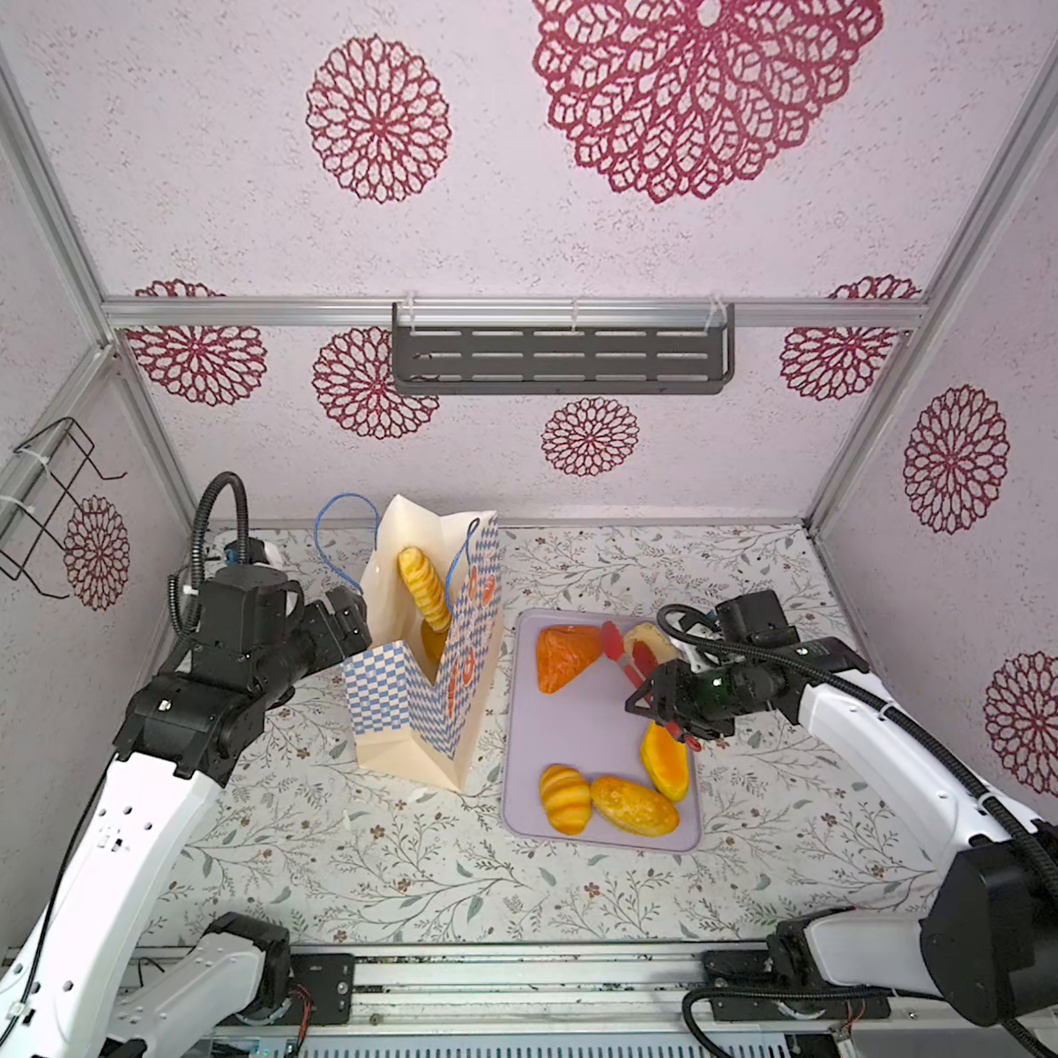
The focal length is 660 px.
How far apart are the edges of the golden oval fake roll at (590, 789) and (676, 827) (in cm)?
11.7
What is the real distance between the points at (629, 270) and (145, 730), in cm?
84.5
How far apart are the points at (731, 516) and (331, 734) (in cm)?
85.1
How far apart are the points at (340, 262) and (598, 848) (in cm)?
86.7
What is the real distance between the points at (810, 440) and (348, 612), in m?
0.92
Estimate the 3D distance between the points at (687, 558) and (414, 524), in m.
0.56
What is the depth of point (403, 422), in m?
1.12
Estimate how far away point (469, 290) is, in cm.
94.2
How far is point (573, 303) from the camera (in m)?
0.94
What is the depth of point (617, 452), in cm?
118.2
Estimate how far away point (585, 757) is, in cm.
92.6
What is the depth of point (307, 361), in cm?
102.1
